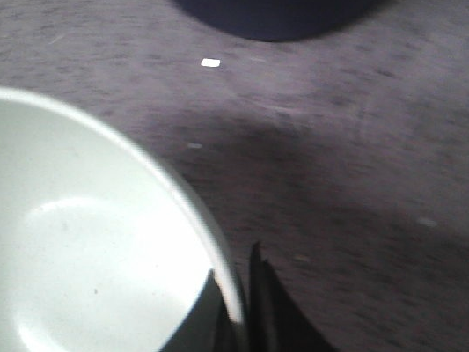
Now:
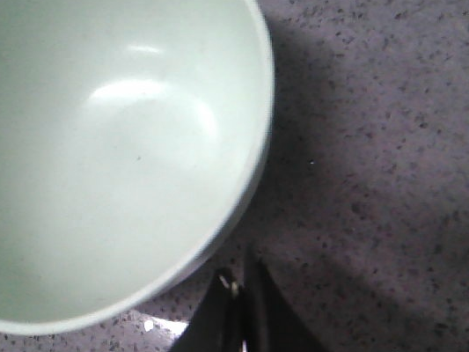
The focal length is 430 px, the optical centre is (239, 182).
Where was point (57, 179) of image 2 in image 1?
out of view
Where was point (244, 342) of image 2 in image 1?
on the gripper
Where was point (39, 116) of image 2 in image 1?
out of view
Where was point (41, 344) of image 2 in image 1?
out of view
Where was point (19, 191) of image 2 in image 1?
out of view
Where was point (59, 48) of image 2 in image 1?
out of view
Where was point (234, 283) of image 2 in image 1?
on the gripper
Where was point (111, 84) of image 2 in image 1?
out of view
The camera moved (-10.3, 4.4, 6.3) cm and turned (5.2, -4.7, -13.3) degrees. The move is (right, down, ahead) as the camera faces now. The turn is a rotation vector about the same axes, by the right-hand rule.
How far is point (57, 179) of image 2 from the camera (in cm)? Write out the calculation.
Match in image 1: out of view, so can't triangulate
Estimated depth ≈ 18.0 cm
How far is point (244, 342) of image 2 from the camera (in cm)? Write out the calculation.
Match in image 1: it moves with the camera, so can't triangulate
Estimated depth ≈ 10.2 cm
